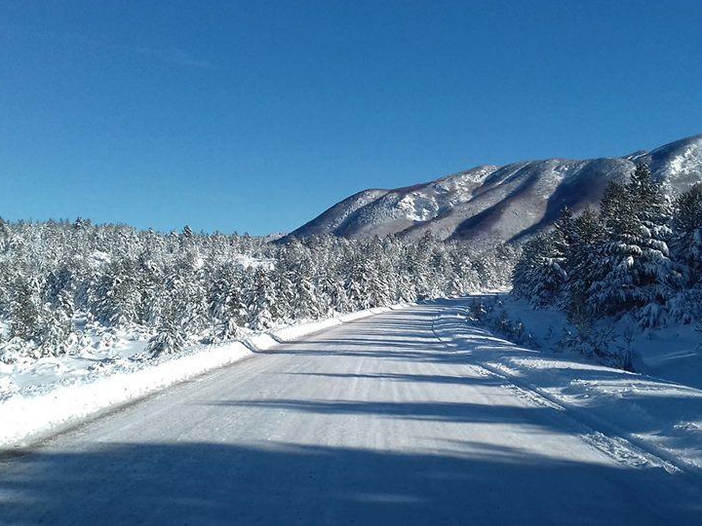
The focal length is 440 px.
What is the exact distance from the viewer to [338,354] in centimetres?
1779

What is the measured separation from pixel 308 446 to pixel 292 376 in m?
6.31

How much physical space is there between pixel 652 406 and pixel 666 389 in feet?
7.14

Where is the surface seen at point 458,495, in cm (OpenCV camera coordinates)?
(116, 248, 464)

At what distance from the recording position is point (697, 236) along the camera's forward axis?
31235 millimetres

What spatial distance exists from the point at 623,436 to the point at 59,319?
161ft

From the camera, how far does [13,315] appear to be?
48970mm

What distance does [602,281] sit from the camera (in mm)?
30995

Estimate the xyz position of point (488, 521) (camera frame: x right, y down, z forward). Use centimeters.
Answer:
(131, 245, 407)

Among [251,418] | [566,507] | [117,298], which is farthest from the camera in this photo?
[117,298]

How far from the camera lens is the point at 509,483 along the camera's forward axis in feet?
16.2

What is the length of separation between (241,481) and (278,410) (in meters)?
3.32

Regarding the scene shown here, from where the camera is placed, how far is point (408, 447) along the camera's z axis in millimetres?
6205

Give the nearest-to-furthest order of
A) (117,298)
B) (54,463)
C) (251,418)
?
(54,463) < (251,418) < (117,298)

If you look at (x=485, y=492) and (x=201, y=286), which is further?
(x=201, y=286)

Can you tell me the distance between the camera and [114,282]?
188ft

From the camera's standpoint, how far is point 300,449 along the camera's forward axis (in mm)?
6105

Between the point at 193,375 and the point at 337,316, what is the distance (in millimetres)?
30969

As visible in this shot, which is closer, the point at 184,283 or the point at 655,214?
the point at 655,214

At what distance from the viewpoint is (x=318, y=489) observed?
4800mm

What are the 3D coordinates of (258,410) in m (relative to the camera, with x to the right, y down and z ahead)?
(-1.65, 2.71, 8.33)

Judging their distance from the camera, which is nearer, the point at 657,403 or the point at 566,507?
the point at 566,507

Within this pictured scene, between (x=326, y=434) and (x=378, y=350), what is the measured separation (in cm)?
1273
